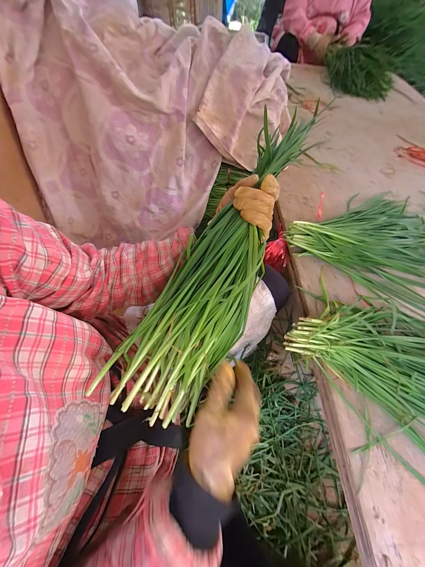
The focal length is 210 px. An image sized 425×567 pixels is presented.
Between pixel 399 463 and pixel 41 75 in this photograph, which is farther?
pixel 41 75

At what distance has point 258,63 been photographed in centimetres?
52.0

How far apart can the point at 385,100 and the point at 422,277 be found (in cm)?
99.2

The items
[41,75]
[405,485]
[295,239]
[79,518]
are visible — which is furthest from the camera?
[41,75]

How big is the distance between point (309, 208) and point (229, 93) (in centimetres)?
35.7

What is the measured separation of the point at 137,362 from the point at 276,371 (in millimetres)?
597

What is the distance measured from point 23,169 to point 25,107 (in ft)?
0.442

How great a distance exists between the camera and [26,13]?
463 millimetres

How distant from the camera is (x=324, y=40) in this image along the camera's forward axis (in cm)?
109.9

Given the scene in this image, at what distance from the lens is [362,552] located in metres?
0.270

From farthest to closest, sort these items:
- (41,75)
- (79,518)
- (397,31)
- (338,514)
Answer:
(397,31) → (338,514) → (41,75) → (79,518)

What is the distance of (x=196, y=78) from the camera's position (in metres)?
0.514

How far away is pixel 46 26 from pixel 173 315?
30.92 inches

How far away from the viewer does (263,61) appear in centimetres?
53.4

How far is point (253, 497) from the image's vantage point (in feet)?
1.624

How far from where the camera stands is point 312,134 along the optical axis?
0.760 m

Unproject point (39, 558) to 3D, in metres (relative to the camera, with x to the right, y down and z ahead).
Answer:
(-0.150, 0.239, 0.178)

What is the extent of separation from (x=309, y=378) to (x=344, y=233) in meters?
0.508

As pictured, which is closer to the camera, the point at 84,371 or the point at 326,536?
the point at 84,371

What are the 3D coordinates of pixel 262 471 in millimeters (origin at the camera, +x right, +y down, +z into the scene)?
(123, 465, 508)

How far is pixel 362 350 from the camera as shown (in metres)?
0.329

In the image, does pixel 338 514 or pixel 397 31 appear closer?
pixel 338 514

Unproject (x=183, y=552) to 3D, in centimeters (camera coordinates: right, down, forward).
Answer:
(-2.3, 21.3, 16.3)
